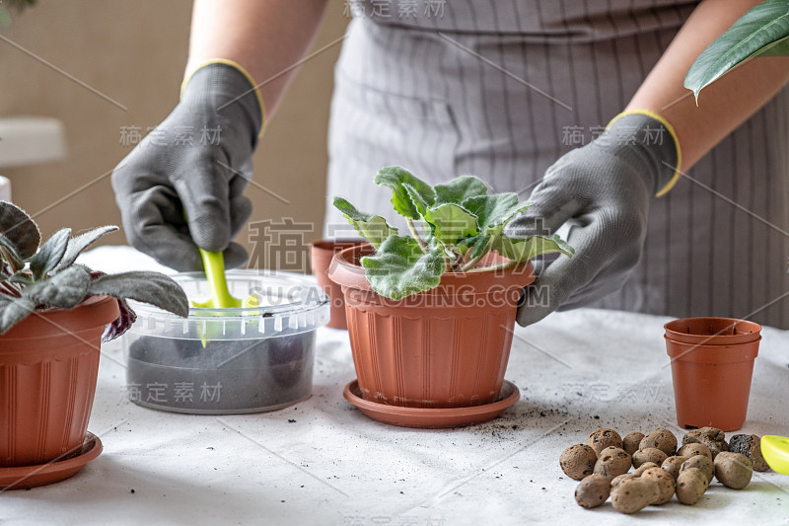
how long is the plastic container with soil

0.151 m

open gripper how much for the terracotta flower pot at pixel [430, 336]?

0.113 m

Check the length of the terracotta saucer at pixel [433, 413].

0.119 m

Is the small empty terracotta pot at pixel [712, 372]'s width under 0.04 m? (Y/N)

N

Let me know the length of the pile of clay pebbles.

0.122 m

